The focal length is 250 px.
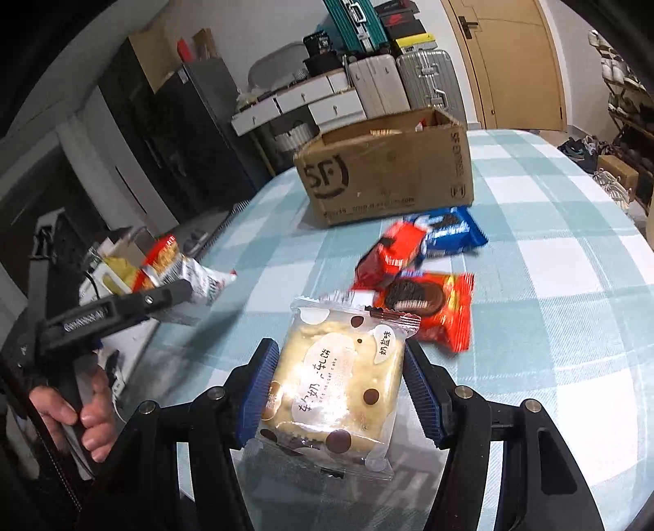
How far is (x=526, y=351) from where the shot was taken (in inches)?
5.28

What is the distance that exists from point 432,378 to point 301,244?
0.275 metres

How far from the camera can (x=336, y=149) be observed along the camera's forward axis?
0.244 meters

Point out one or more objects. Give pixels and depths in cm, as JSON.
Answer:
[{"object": "soft cake packet", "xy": [335, 384], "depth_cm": 9.8}]

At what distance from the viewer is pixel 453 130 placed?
199mm

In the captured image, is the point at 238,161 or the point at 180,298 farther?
the point at 238,161

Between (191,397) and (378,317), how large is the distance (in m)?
0.222

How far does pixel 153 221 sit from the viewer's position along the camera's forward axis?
2537 mm

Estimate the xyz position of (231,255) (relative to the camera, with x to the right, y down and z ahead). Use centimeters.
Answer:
(-18.0, -4.5, 39.0)

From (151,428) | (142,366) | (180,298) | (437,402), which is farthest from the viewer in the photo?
(142,366)

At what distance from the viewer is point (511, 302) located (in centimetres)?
16.4

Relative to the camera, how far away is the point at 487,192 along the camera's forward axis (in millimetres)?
269

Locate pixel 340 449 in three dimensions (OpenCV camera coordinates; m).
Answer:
(0.001, 0.063, 0.079)

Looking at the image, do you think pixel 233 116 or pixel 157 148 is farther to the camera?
pixel 157 148

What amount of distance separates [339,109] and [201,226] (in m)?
1.664

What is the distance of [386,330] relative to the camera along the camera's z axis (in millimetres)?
114

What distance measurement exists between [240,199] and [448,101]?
1.872 metres

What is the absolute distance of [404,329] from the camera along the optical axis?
4.52 inches
